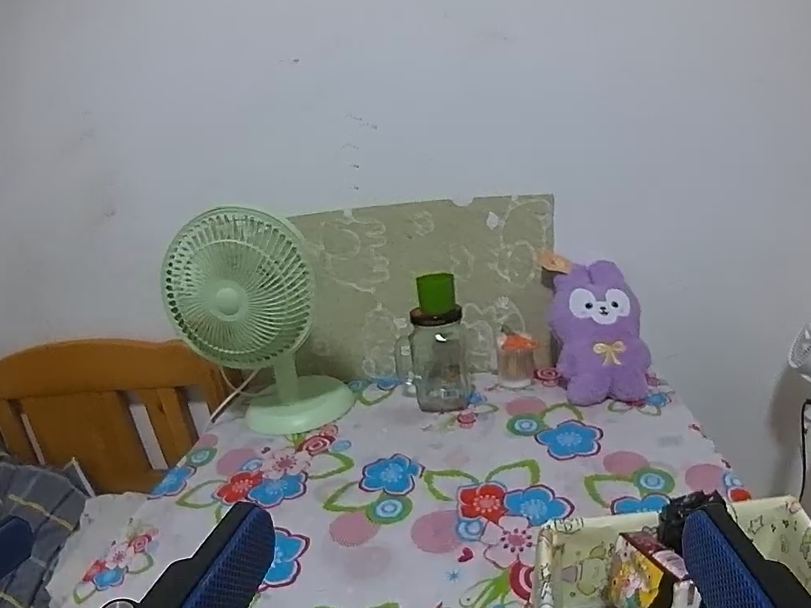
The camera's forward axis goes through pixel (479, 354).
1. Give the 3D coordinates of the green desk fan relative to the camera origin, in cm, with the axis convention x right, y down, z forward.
(-28.3, -11.3, 53.0)
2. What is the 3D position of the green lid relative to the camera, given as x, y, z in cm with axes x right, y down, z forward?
(-5.7, -10.7, 64.5)
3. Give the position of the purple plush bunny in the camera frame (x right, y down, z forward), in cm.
(16.6, -7.4, 68.6)
